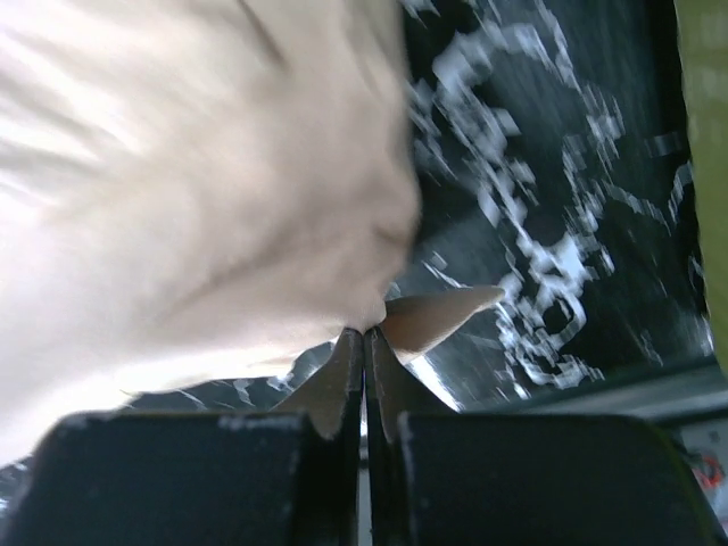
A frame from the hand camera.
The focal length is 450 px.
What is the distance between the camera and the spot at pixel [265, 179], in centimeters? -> I'd estimate 20.6 cm.
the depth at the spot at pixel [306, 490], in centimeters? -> Somewhere near 4.1 cm.
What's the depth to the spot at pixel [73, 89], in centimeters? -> Depth: 20.1 cm.
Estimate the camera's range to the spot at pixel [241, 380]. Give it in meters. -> The camera is 0.321 m from the spot at pixel [241, 380].
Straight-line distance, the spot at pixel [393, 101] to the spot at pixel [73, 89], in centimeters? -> The distance is about 14.6 cm.
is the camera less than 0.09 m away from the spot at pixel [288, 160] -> no
